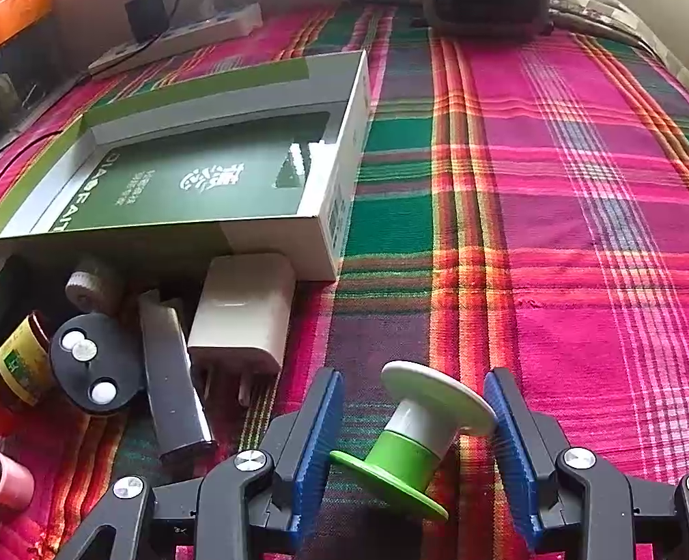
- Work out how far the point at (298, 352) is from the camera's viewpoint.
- 0.149 meters
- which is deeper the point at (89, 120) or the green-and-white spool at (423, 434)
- the point at (89, 120)
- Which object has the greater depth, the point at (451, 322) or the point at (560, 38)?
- the point at (560, 38)
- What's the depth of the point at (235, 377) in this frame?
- 0.146 meters
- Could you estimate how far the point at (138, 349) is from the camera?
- 0.155 meters
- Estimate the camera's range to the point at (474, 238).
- 0.166 meters
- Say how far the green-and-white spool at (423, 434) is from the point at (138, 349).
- 0.118 meters
